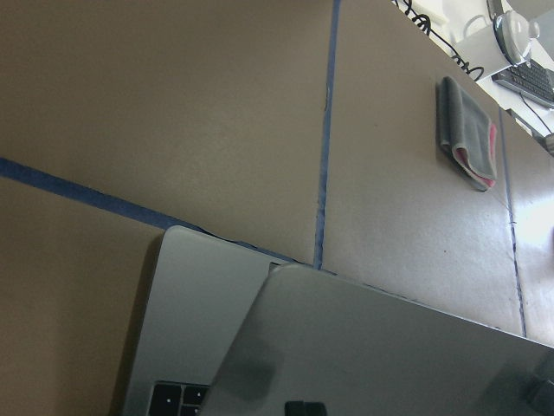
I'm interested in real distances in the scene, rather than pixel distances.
* **Euclidean distance the point at (x=257, y=114) to the point at (x=376, y=263):** 183 mm
* **deeper of the point at (x=257, y=114) and the point at (x=5, y=102):** The point at (x=257, y=114)
* **the point at (x=460, y=220) distance from lens:** 522 mm
* **depth at the point at (x=376, y=263):** 394 mm
* **the point at (x=345, y=98) distance from viewpoint:** 426 mm
* **nearer the camera, the point at (x=444, y=193) or the point at (x=287, y=40):** The point at (x=287, y=40)
